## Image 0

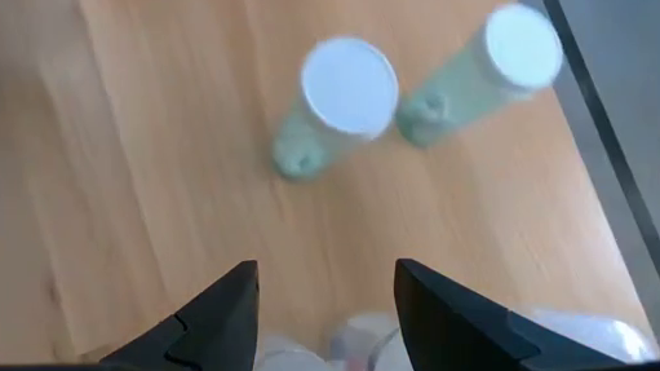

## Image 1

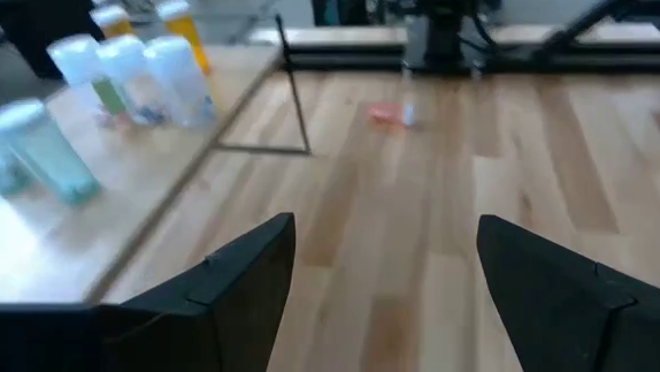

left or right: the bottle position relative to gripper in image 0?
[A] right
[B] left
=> A
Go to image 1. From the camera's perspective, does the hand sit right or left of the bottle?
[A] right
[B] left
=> A
